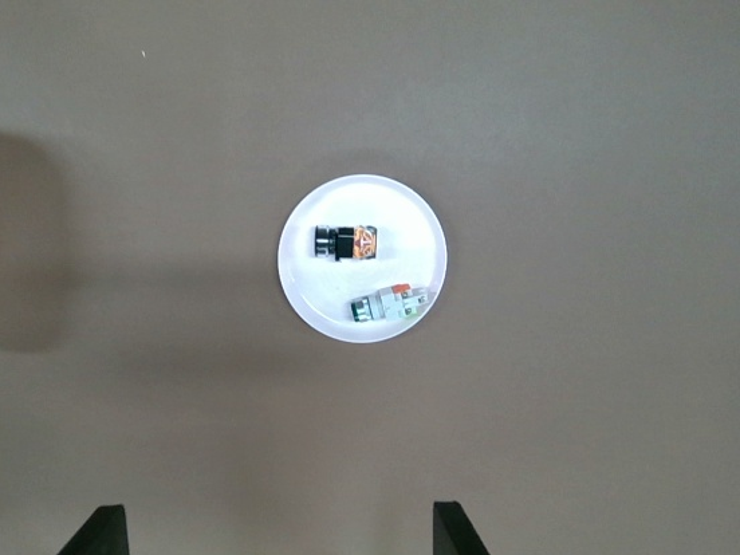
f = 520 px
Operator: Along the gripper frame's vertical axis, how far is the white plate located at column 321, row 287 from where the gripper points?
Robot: 51 millimetres up
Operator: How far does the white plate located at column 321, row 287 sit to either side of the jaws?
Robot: 23 millimetres to the right
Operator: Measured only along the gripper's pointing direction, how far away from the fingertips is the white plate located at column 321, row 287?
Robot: 437 millimetres
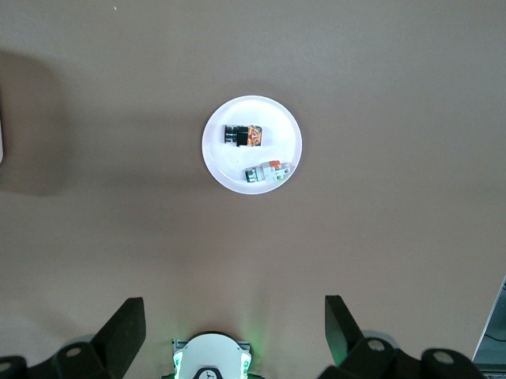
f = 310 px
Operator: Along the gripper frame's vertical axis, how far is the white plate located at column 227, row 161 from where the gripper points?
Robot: 66 millimetres up
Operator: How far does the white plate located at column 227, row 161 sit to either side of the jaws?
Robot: 38 millimetres to the left
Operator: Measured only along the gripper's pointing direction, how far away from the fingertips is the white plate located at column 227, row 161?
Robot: 433 millimetres
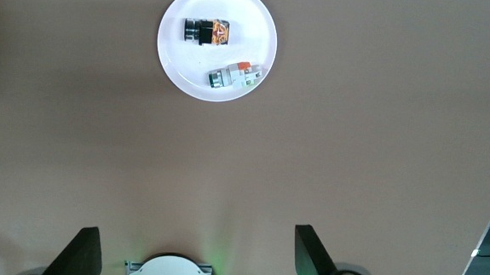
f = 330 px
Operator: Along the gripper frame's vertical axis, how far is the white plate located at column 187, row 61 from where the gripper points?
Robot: 97 millimetres up
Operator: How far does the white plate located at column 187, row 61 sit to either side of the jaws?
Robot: 36 millimetres to the left
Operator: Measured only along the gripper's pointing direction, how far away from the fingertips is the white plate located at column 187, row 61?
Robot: 382 millimetres
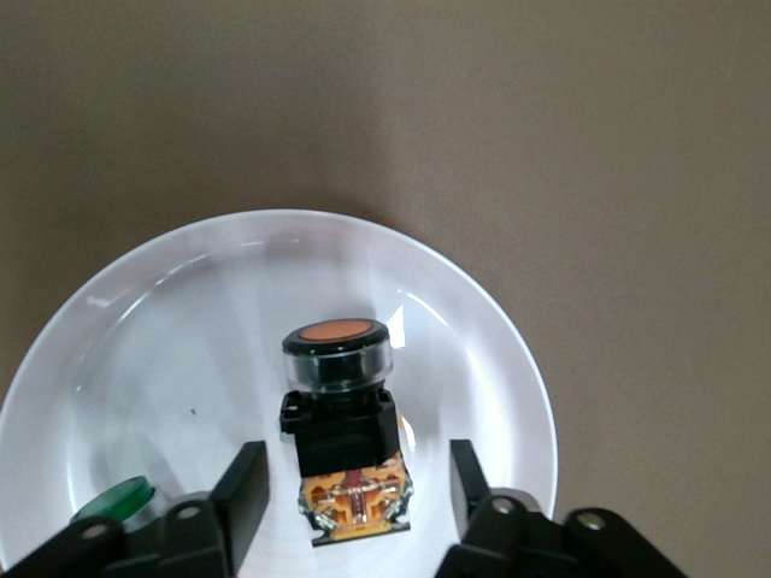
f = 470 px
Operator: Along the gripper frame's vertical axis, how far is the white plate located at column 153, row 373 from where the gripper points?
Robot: 32 millimetres up
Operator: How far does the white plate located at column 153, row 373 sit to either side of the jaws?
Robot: 69 millimetres to the left
